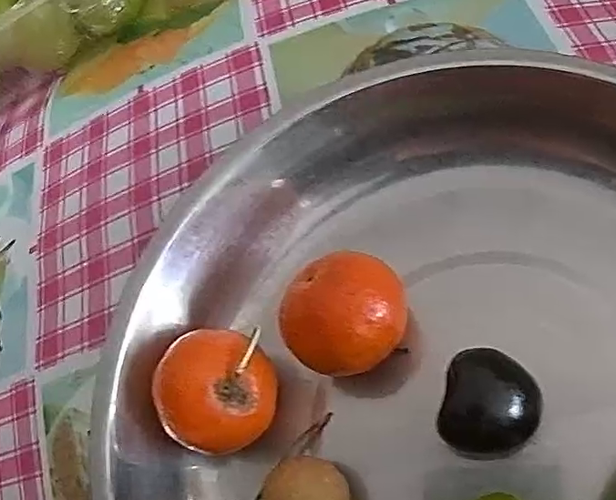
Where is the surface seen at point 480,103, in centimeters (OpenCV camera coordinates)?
(5.5, -5.1, 17.6)

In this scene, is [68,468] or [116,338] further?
[68,468]

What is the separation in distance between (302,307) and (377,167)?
62mm

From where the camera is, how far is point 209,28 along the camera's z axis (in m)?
0.269

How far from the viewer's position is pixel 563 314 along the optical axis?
15.9 centimetres

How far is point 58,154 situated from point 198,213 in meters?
0.137

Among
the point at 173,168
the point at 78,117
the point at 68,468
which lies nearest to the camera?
the point at 68,468

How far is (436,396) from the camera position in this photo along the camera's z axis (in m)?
0.161

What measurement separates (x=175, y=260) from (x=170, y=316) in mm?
18

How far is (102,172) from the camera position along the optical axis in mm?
249

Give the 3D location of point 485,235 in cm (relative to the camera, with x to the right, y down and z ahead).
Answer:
(5.7, -0.6, 17.7)

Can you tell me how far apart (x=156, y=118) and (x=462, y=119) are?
0.464 ft

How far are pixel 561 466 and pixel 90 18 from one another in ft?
1.002

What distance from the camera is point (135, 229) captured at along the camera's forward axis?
0.228 metres

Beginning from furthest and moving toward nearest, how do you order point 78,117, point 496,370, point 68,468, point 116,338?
point 78,117 → point 68,468 → point 116,338 → point 496,370

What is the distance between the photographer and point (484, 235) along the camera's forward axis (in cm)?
17.7

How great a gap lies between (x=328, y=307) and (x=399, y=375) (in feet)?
0.119

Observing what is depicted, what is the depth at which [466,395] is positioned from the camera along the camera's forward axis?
13.6cm

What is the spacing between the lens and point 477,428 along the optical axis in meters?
0.134

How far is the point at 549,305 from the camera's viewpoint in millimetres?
162

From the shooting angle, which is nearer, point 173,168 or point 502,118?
point 502,118

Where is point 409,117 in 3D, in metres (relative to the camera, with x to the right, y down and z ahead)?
(0.033, -0.045, 0.183)
